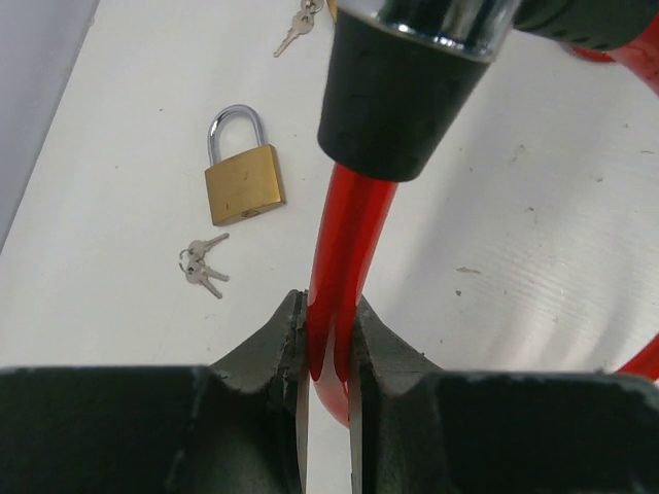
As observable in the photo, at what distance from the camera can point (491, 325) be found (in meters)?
0.267

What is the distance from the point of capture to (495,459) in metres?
0.030

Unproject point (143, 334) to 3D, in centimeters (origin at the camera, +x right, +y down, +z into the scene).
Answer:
(-17.2, 7.8, 37.1)

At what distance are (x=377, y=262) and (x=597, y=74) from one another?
189 millimetres

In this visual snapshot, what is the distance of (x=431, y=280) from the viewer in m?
0.283

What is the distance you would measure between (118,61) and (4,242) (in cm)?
24.9

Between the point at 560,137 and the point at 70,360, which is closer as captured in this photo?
the point at 560,137

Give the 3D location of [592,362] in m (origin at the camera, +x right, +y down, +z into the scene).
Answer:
(0.161, 0.068, 0.244)

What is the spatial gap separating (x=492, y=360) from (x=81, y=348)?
379 millimetres

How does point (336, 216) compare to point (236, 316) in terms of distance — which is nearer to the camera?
point (336, 216)

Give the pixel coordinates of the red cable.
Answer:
(345,237)

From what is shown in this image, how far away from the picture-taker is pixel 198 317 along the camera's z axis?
35.1 centimetres

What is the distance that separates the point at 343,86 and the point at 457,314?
0.239m

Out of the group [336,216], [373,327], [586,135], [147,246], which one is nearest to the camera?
[336,216]

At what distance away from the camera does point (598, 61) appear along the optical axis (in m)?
0.256

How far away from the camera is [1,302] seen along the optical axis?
0.449m

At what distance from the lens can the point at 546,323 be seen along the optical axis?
255 mm

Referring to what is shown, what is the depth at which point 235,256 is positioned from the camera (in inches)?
13.50
